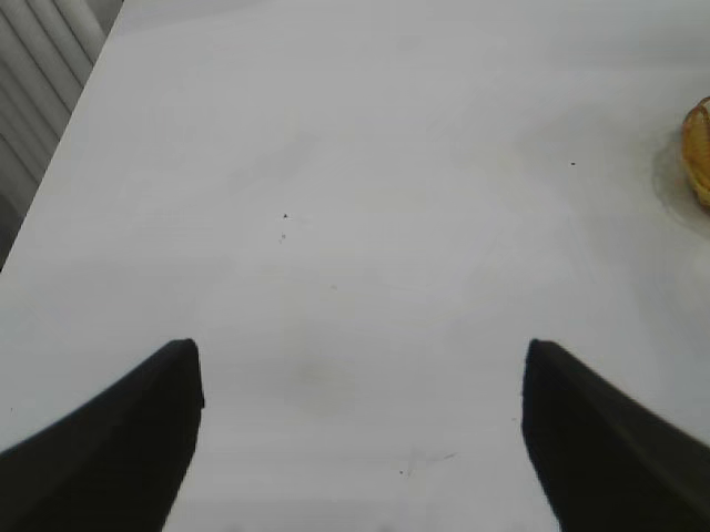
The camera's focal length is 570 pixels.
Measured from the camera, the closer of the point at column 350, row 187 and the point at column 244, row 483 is the point at column 244, row 483.
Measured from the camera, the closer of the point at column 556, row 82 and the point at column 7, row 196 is the point at column 556, row 82.
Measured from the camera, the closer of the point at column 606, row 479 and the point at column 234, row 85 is the point at column 606, row 479.
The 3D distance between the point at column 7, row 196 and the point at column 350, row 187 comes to 19 in.
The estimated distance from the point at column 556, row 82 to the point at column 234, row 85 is 11 in.
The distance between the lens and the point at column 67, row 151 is 19 in.
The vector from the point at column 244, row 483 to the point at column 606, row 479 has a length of 11 in.
